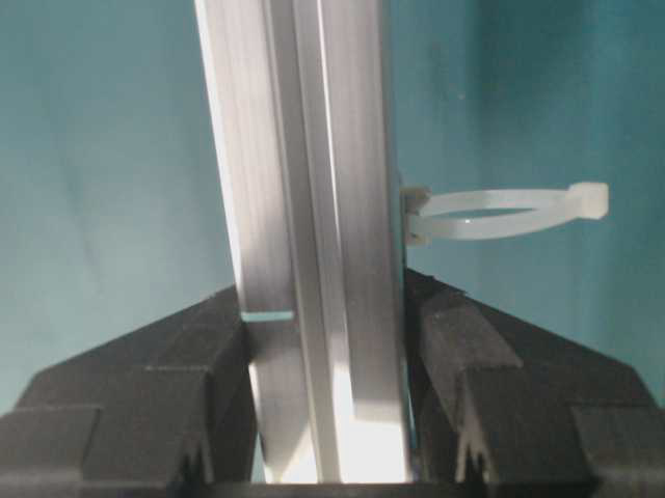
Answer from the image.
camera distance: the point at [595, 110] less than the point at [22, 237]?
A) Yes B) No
A)
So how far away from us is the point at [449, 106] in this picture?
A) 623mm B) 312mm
B)
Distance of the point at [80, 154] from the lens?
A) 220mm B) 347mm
B)
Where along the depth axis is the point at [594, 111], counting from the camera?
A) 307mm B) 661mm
A)
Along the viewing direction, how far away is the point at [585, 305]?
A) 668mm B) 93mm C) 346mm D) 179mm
C)
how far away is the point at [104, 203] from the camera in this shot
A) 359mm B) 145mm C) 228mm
A)
